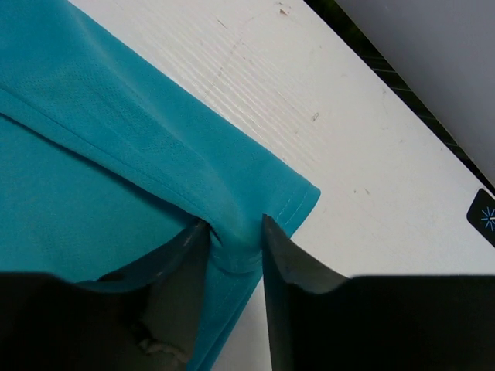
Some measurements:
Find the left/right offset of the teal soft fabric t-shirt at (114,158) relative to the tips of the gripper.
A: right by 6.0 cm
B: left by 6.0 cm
B

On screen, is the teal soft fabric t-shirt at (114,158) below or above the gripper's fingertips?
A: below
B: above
B

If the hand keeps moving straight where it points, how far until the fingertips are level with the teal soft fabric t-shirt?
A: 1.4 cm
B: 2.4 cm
B

